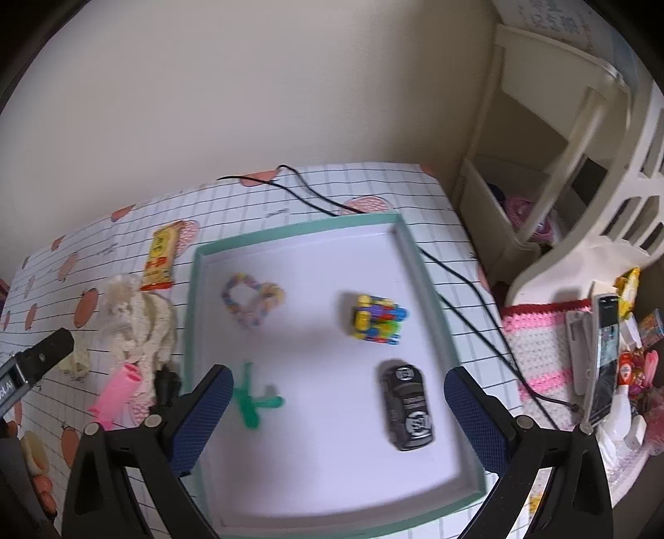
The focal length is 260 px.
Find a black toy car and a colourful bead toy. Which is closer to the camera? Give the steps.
Black toy car: at (411, 429), depth ~ 16.2 cm
Colourful bead toy: at (377, 317), depth ~ 20.0 cm
Depths: 16.2 < 20.0
Answer: black toy car
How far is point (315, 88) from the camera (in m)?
0.286
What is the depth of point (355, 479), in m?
0.167
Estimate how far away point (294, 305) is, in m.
0.244
